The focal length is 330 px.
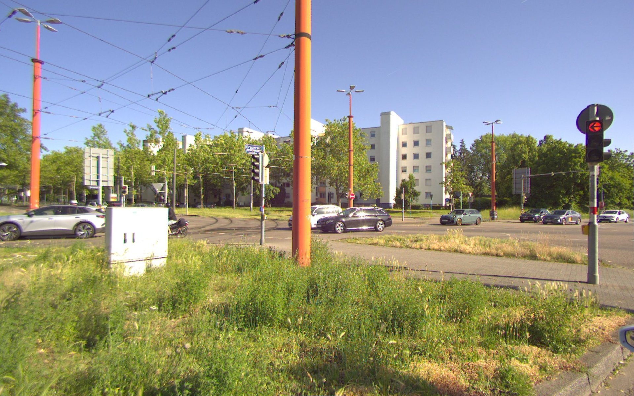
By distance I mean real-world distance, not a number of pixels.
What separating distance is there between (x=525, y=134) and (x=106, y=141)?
287ft

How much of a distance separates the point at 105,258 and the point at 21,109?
7174 cm

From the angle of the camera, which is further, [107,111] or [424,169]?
[424,169]

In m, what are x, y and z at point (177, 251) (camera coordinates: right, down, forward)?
(-3.98, 1.37, 9.12)

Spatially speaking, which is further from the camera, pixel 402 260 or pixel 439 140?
pixel 439 140

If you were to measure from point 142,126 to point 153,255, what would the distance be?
142 feet

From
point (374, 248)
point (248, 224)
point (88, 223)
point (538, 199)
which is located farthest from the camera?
point (538, 199)

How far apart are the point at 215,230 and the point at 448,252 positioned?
13.5m

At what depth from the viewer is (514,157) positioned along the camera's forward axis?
75738 mm

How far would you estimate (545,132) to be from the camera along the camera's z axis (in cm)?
7696

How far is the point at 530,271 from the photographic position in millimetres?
7414

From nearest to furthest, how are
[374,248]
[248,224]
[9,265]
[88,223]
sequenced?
[9,265], [374,248], [88,223], [248,224]

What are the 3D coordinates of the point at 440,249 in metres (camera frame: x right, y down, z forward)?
(4.12, 1.61, 11.09)

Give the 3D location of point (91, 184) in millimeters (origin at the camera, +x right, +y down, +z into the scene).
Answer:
(-20415, -1337, 29111)

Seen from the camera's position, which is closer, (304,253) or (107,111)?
(304,253)

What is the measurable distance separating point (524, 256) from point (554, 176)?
66090 millimetres

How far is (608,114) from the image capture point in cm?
649

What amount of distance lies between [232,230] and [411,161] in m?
59.8

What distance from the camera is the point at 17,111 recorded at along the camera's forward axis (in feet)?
184

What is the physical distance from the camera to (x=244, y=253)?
763cm

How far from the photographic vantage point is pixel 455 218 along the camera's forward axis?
2852 cm

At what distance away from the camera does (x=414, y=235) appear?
1333 cm

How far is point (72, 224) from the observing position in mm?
15664
